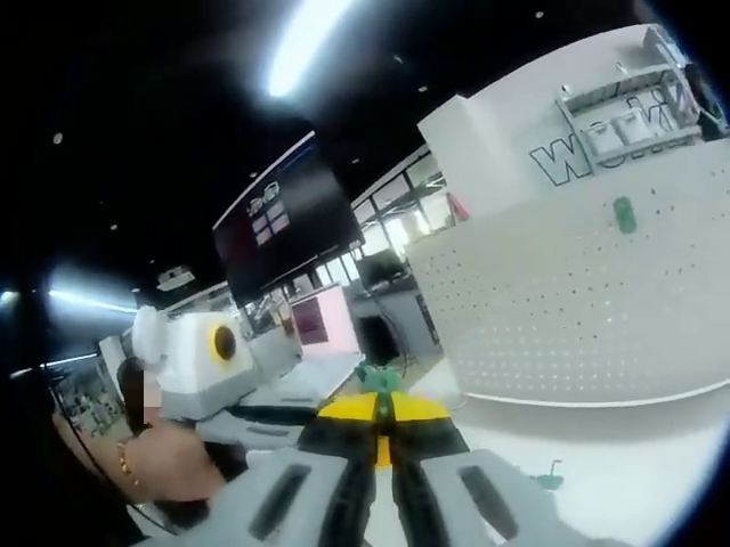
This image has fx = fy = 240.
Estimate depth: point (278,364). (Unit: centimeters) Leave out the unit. 336.8
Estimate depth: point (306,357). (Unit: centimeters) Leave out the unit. 88.4
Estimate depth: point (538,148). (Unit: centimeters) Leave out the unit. 188.6
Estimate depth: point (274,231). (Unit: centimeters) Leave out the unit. 66.7
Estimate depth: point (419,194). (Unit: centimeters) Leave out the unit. 398.8
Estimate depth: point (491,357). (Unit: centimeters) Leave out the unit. 40.8
